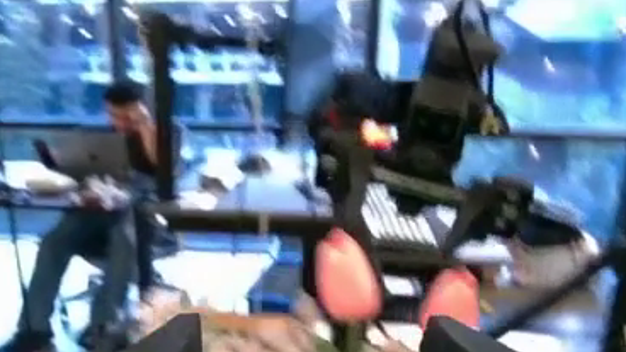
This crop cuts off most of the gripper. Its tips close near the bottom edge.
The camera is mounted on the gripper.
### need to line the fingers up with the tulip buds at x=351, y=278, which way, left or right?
Right.

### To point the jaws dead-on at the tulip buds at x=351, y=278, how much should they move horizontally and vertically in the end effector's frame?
4.0 cm to the right / 7.8 cm down.

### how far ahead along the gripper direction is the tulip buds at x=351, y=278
21.0 cm.

